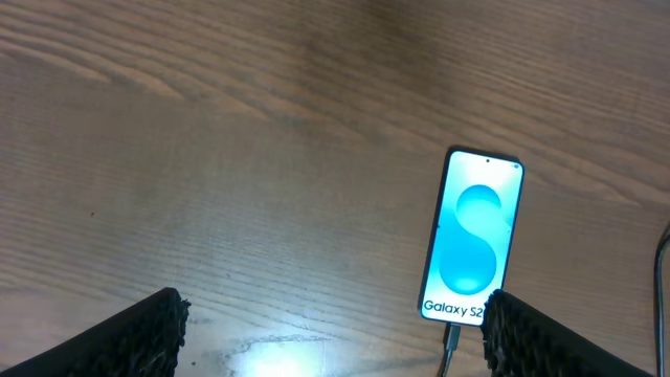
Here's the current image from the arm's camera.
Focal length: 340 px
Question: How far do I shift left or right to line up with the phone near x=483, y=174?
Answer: Looks like 13.3 centimeters to the right.

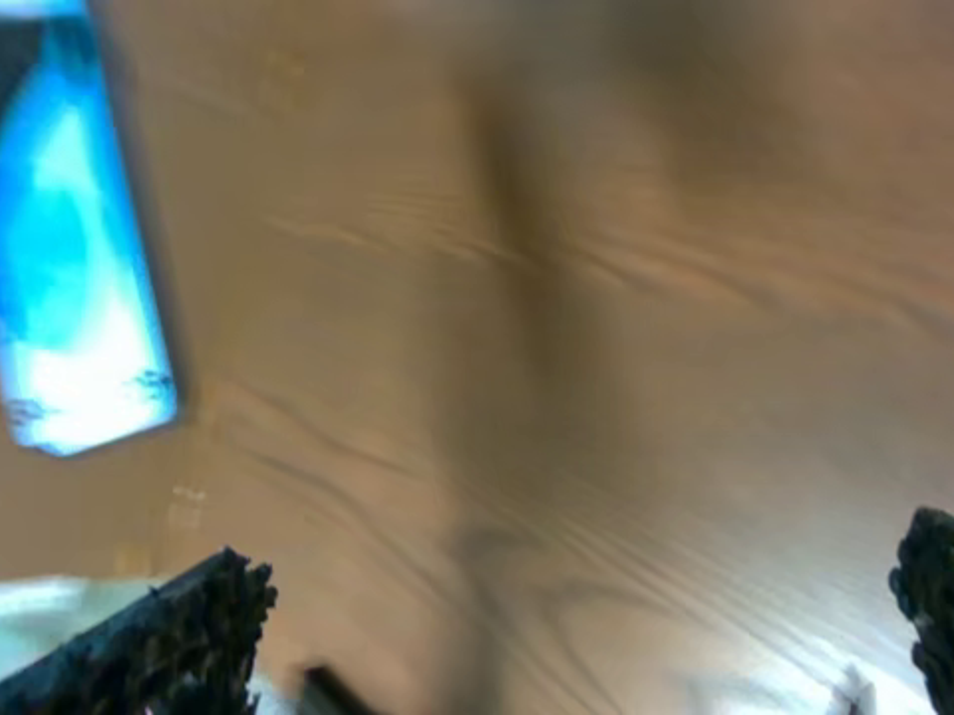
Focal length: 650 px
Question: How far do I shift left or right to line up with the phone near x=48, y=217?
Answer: Looks like 14.7 centimeters to the left.

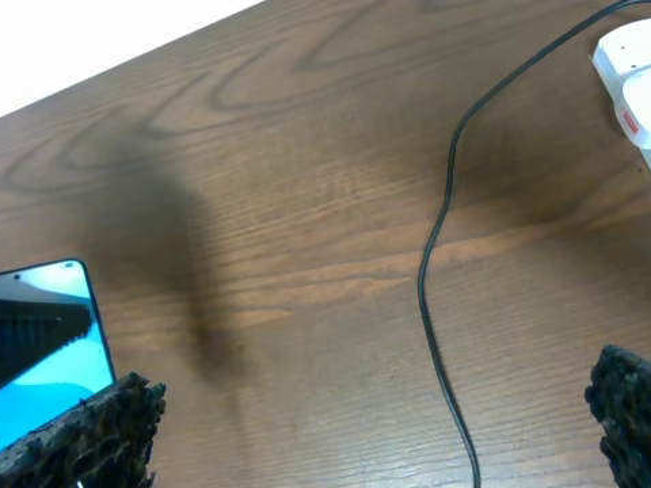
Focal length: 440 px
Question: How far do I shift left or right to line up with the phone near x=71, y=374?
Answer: Looks like 17.2 centimeters to the left.

